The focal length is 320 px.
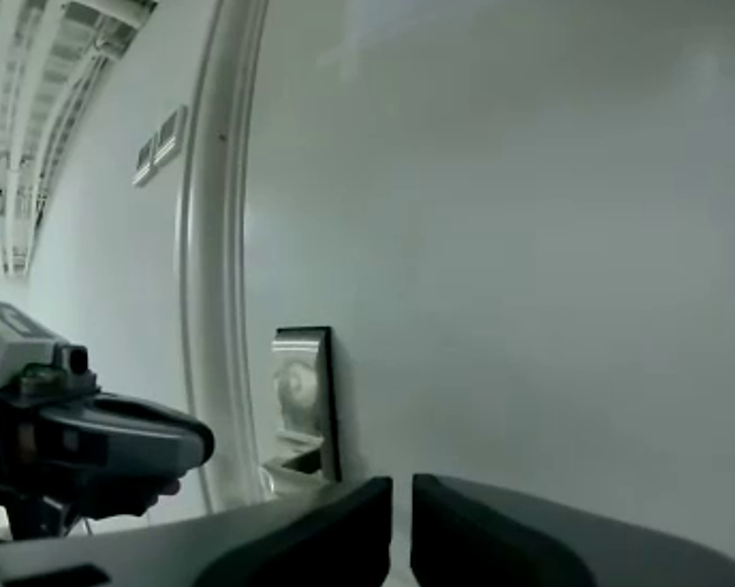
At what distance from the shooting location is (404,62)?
0.812 feet

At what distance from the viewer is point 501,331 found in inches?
7.79

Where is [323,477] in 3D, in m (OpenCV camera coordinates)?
(-0.044, 0.168, 0.271)

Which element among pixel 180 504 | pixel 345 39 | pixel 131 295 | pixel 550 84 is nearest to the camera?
pixel 550 84

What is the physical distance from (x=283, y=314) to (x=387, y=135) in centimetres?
19.2

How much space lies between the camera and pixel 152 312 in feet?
1.684

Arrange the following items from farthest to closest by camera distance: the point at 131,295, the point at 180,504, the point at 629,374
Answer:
the point at 131,295, the point at 180,504, the point at 629,374

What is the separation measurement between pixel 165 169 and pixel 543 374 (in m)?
0.634

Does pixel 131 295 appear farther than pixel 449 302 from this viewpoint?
Yes

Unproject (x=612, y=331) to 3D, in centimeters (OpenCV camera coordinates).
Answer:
(14.3, 2.0, 15.8)

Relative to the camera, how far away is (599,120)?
0.163 meters

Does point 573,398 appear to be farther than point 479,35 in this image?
No

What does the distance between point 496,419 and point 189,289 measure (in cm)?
37.8

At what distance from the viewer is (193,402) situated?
37.9cm

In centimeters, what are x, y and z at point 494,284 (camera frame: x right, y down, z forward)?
(8.3, -0.7, 20.2)

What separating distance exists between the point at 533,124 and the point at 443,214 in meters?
0.087

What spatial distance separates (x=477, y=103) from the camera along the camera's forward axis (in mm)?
211

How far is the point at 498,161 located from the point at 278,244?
22.1 centimetres

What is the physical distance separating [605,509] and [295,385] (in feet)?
0.886

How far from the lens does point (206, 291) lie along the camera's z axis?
1.244 ft

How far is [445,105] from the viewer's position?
0.740 feet

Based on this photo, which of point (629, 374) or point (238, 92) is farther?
point (238, 92)

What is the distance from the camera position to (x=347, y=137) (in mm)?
280
